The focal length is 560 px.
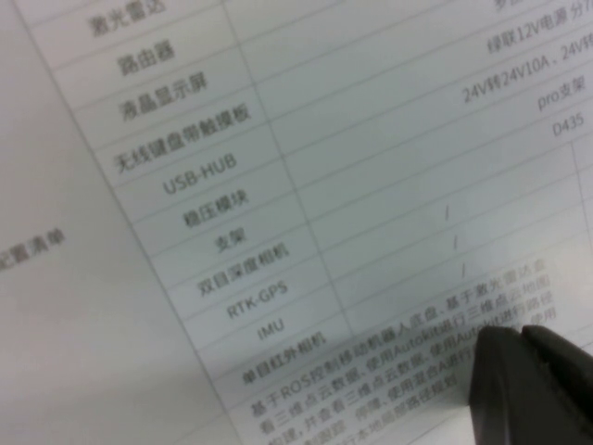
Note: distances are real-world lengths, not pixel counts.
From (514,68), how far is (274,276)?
6.0 cm

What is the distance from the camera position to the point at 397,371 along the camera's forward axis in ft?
0.370

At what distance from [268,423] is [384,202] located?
0.048 metres

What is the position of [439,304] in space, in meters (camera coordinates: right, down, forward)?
(0.029, 0.015, 0.112)

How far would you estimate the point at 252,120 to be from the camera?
0.318 feet

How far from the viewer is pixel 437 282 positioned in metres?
0.111

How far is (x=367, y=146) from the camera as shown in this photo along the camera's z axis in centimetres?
10.3

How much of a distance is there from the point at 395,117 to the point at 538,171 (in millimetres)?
33

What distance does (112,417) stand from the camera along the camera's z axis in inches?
3.94

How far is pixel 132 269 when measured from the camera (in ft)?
0.316

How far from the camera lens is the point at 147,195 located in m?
0.095

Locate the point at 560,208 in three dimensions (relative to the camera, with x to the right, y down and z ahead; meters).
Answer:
(0.055, -0.004, 0.115)

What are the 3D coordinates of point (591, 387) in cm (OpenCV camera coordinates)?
(4.5, 2.4, 8.5)

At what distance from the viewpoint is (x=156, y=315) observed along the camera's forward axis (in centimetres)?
9.9

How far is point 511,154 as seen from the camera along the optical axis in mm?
111

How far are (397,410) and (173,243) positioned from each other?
0.186 ft
